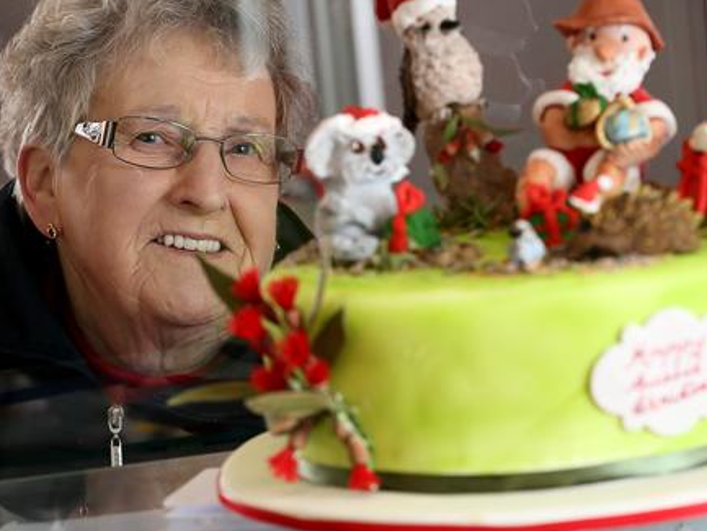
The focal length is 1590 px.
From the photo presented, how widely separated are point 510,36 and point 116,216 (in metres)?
0.37

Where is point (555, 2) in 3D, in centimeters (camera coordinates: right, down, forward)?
(18, -23, 137)

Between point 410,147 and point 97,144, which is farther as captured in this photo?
point 97,144

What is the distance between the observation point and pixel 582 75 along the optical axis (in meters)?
1.05

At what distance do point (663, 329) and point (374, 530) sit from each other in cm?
21

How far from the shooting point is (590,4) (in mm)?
1044

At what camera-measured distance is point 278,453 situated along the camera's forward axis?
1.02 m

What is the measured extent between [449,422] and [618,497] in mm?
107

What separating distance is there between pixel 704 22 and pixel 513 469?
61 cm

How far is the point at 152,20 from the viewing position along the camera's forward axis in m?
1.37

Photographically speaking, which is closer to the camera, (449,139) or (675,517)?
(675,517)

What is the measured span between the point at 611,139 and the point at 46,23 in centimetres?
56

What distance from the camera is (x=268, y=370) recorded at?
96cm

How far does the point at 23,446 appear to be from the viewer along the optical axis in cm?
143

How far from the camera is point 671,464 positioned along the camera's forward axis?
96 centimetres

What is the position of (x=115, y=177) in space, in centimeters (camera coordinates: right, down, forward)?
(-20, -8, 136)

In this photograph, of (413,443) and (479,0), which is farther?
(479,0)

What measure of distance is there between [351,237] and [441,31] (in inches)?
6.8

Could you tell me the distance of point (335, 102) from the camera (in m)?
1.37

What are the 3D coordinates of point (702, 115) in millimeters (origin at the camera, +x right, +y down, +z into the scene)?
(306, -132, 1392)

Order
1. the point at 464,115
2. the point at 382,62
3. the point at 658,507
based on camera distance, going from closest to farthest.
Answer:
1. the point at 658,507
2. the point at 464,115
3. the point at 382,62

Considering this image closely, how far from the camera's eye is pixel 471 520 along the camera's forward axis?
91cm

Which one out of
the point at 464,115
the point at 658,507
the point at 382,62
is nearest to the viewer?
the point at 658,507
